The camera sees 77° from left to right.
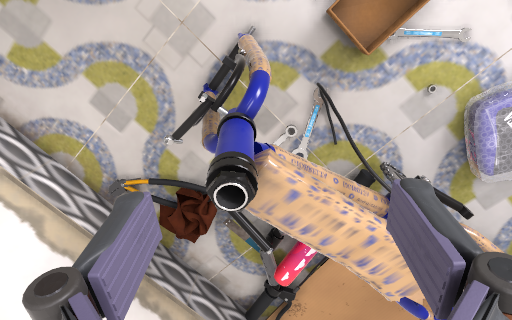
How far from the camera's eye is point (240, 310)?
2.538 ft

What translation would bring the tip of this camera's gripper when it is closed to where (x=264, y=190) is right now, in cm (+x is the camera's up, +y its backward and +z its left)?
(-0.7, -15.3, -0.2)

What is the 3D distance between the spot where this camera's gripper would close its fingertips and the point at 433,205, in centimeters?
6.0

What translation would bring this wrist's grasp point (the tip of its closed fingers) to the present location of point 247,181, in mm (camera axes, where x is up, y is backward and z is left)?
(4, -104, 12)

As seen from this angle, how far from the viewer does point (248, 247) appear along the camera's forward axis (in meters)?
0.71

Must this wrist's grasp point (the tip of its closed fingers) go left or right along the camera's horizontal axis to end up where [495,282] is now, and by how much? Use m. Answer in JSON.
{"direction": "right", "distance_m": 0.053}

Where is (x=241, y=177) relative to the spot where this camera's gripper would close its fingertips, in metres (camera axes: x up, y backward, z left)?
(0.007, -0.102, 0.017)

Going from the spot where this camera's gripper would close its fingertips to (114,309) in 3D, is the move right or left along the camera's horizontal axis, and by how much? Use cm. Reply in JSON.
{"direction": "left", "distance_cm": 5.0}

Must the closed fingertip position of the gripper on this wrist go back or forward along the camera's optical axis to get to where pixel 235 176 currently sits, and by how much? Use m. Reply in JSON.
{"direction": "forward", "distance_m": 0.102}

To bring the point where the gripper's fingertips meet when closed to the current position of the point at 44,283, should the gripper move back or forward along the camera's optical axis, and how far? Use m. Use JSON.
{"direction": "back", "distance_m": 0.045}

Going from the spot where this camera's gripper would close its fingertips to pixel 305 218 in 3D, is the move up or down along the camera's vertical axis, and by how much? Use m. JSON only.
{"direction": "down", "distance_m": 0.035}

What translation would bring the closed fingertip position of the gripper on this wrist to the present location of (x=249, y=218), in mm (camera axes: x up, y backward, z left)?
(-103, -544, 20)

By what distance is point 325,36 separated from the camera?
0.52 metres

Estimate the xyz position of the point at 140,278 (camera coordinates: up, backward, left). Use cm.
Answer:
(-4.4, -11.8, 4.2)

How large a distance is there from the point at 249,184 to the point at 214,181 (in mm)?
26

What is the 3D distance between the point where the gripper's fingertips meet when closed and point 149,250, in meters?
0.05

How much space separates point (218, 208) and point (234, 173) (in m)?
0.03

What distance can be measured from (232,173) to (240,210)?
0.103 ft

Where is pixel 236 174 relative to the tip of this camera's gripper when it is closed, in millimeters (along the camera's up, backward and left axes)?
(10, -104, 21)

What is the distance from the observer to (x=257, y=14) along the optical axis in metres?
0.52
